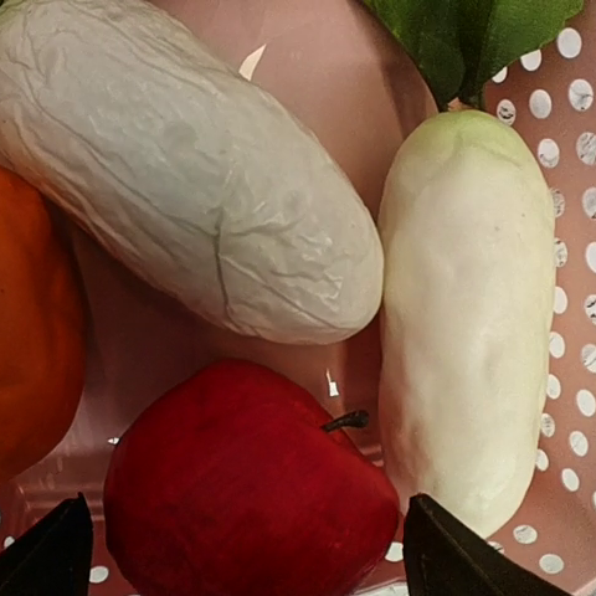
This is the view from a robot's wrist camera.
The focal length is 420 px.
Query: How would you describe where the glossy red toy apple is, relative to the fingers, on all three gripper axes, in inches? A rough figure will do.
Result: Move 0 inches to the left, 1 inch up and 0 inches back.
